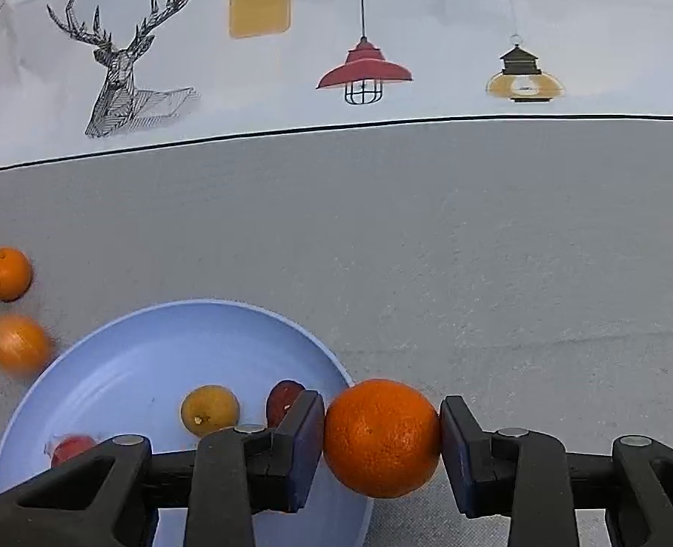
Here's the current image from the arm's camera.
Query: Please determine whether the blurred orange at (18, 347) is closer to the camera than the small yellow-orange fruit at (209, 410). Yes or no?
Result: no
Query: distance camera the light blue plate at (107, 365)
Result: 29.5 centimetres
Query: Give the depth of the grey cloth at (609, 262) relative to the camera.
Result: 30.1 centimetres
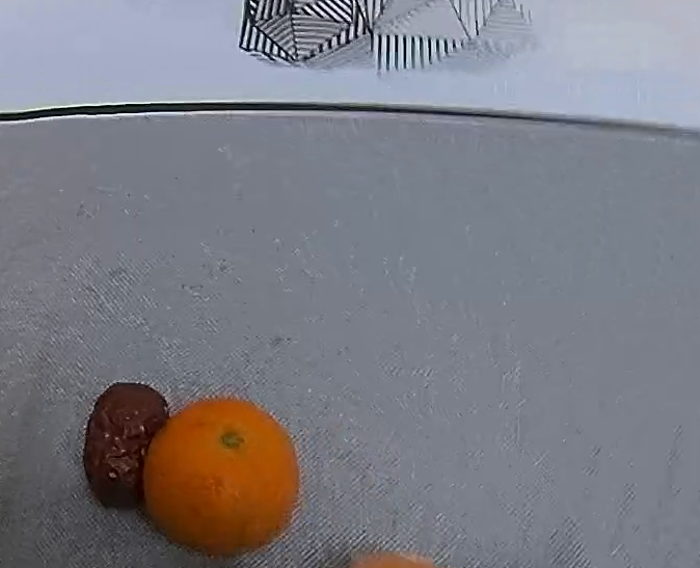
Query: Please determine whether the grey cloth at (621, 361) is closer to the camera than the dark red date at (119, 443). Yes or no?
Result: no
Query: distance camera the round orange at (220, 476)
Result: 16.8 centimetres
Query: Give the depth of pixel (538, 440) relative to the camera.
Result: 20.3 centimetres
